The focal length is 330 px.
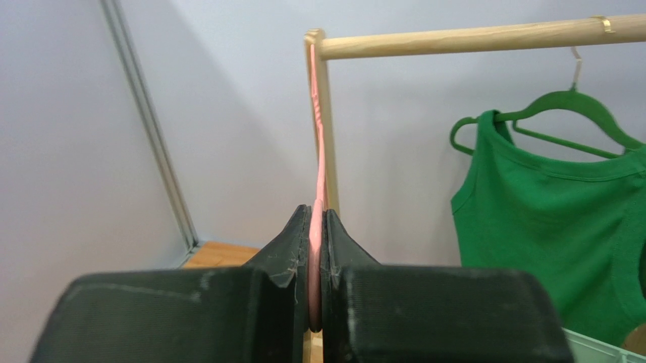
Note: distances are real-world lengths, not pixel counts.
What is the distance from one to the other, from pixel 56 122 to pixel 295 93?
50.0 centimetres

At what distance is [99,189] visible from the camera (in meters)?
0.762

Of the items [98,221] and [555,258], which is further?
[98,221]

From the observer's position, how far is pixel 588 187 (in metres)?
0.391

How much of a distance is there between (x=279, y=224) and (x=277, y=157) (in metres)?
0.204

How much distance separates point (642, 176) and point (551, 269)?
0.189m

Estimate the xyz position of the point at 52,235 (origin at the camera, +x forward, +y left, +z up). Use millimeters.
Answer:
(671, 555, -114)

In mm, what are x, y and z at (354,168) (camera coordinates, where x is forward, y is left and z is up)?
(756, -82, 28)

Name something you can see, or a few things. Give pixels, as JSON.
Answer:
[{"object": "chunky green hanger", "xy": [574, 99]}, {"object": "thin pink hanger", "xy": [319, 152]}]

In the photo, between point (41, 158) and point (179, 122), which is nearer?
point (41, 158)

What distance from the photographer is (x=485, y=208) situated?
548 mm

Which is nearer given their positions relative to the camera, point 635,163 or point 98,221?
point 635,163

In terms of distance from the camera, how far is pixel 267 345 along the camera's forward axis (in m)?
0.042

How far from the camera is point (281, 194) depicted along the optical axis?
0.860 m

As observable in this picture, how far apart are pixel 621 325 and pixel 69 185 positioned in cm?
97.1

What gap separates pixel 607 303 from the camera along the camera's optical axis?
15.66 inches

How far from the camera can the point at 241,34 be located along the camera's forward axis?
69.8cm

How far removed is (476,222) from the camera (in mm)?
578
